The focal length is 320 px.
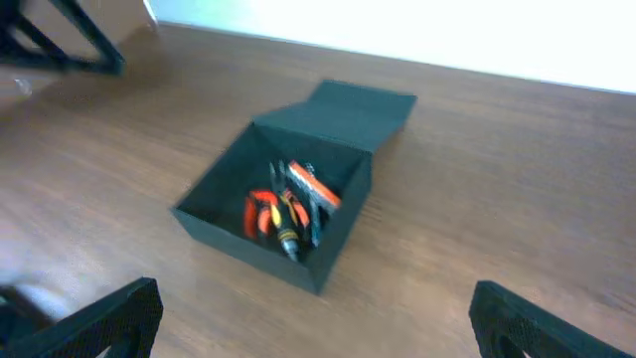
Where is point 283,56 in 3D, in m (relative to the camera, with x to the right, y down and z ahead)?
(-0.076, -0.294, 0.778)

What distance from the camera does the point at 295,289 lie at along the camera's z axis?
40.1cm

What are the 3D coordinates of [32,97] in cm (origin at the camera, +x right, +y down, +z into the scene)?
(-70.2, -19.8, 79.2)

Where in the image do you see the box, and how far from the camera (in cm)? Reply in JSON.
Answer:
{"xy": [252, 247], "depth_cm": 36.3}

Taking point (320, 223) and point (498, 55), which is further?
point (498, 55)

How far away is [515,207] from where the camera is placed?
0.438 metres

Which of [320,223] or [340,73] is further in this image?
[340,73]

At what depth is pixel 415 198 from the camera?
0.468m

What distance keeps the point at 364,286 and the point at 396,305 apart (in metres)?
0.042

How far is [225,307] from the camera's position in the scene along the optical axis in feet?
1.304

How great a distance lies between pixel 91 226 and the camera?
50.6 centimetres

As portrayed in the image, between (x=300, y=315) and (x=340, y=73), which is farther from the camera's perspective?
(x=340, y=73)

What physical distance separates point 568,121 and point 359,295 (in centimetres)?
45.9

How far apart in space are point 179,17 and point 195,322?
3.030 ft

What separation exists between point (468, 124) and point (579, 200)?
0.641 feet

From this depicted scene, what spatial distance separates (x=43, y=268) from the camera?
0.466m

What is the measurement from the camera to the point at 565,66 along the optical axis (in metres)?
0.579

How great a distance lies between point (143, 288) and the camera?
0.285 ft
